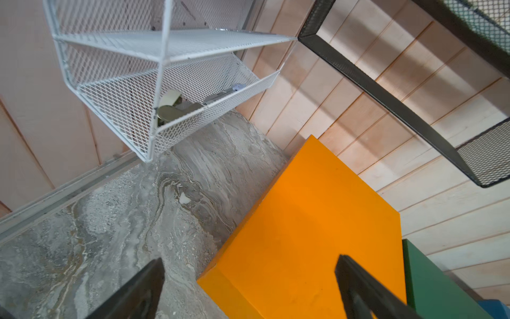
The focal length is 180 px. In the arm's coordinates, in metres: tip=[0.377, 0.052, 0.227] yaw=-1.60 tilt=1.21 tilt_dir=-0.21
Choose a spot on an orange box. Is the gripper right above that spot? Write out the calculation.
Orange box: pixel (319, 215)
Going straight down, the gripper lands at: (182, 301)
Offset right in the image ~ 0.159 m
Offset up in the image ~ 0.097 m
Image right, in the arm's axes = (cos(yaw), sin(yaw)) = (cos(-1.60), sin(-1.60)) = (-0.029, -1.000)
Image up, in the arm's axes = (-sin(yaw), cos(yaw)) = (1.000, -0.029)
Move = offset right * image right + offset up * image up = 0.159 * (-0.029, -1.000) + 0.097 * (1.000, -0.029) = (0.092, -0.162) m
New position = tip + move = (0.377, 0.052) + (0.092, -0.162) = (0.469, -0.110) m
Length of the move = sqrt(0.092**2 + (-0.162)**2) = 0.186 m
Lined up (within 0.02 m)? 0.186 >= 0.02, so no
